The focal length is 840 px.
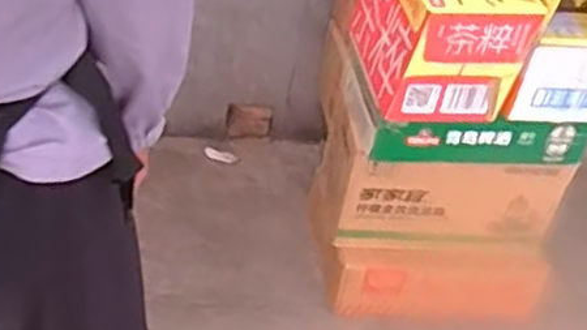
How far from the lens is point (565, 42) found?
1378mm

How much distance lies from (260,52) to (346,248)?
54.9 centimetres

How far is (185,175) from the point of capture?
6.825 feet

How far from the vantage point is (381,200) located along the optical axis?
1625mm

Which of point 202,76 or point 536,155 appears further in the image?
point 202,76

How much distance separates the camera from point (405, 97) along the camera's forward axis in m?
1.393

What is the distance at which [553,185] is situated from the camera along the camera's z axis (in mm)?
1654

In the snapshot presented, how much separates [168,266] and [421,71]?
90.1 cm

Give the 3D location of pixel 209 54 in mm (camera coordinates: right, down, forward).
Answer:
(-197, -260, 1949)

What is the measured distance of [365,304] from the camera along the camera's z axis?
1.679m

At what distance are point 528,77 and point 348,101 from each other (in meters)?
0.353

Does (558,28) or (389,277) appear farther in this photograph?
(389,277)

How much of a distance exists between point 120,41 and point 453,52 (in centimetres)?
80.5

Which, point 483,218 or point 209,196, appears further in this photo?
point 209,196

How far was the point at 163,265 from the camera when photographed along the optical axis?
6.577 feet

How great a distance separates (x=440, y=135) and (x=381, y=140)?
0.327 ft

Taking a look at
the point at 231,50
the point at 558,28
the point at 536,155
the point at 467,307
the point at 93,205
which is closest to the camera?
the point at 93,205

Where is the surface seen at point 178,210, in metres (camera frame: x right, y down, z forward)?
(-0.285, 0.113, 2.052)

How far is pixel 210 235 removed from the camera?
6.602 feet

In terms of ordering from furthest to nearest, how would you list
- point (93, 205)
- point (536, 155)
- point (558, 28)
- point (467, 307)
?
1. point (467, 307)
2. point (536, 155)
3. point (558, 28)
4. point (93, 205)

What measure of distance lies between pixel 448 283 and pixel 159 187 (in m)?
0.765

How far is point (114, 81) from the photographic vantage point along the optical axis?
0.665 metres

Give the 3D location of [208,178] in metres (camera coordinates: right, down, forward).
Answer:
(-0.210, 0.032, 2.046)
